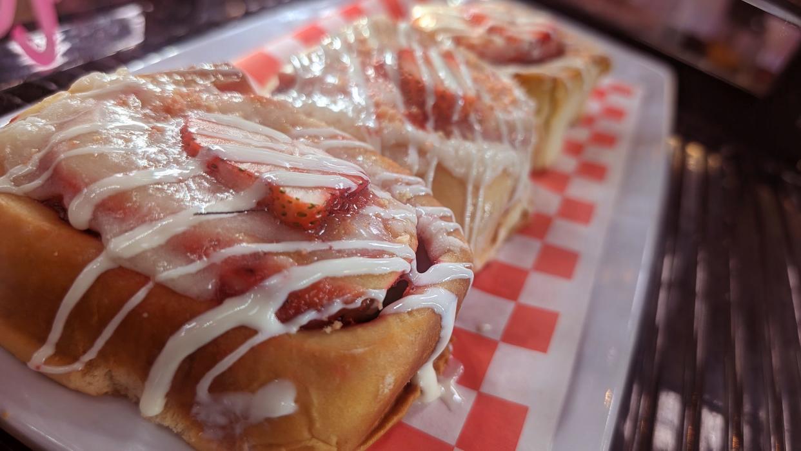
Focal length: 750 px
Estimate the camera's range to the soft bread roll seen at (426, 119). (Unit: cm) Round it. 21cm
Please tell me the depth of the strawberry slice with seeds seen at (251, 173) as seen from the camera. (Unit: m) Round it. 0.15m
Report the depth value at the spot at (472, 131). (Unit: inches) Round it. 8in
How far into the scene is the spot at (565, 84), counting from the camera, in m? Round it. 0.26m
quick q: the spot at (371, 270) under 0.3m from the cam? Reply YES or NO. YES
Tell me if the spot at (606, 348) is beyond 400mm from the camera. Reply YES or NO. NO
